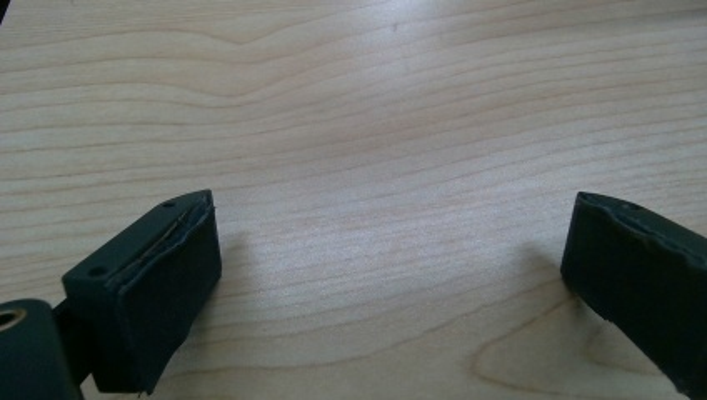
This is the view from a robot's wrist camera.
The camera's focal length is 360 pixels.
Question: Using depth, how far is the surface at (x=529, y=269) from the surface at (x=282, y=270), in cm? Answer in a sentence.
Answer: A string stretched from the surface at (x=529, y=269) to the surface at (x=282, y=270) would measure 6.7 centimeters.

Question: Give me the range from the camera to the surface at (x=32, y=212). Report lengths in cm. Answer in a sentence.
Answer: The surface at (x=32, y=212) is at a depth of 10.5 centimeters.

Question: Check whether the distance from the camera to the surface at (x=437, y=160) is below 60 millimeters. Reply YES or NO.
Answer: NO

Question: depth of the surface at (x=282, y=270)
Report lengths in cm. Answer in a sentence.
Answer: The depth of the surface at (x=282, y=270) is 9.8 centimeters.

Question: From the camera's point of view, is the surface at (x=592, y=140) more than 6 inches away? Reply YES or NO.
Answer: NO

